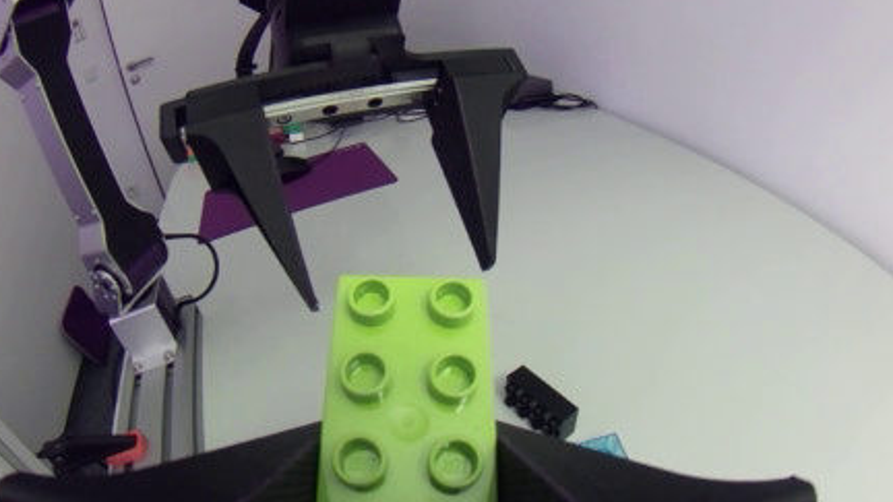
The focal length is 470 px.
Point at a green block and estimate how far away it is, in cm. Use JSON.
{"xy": [406, 472], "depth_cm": 8.3}
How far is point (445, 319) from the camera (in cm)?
9.5
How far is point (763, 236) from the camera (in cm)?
50.9
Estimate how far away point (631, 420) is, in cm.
34.8
